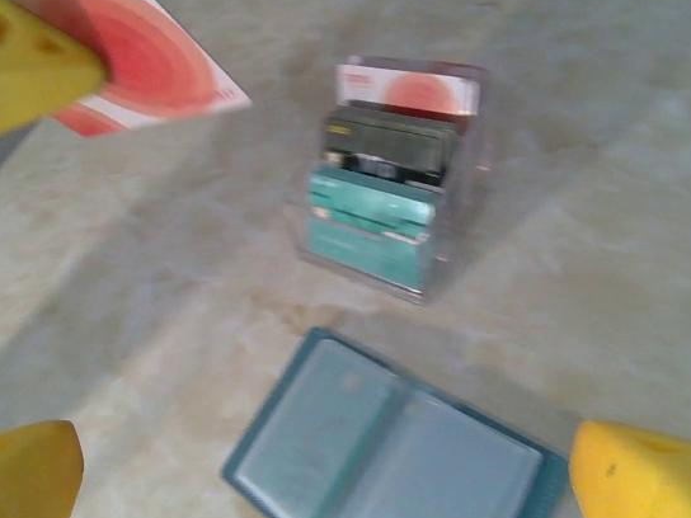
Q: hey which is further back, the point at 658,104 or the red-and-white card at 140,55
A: the point at 658,104
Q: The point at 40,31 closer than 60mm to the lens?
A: no
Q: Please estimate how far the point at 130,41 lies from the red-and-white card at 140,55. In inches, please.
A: 0.2in
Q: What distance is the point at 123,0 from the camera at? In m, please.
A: 0.114m
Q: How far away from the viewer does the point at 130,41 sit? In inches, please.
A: 5.0in
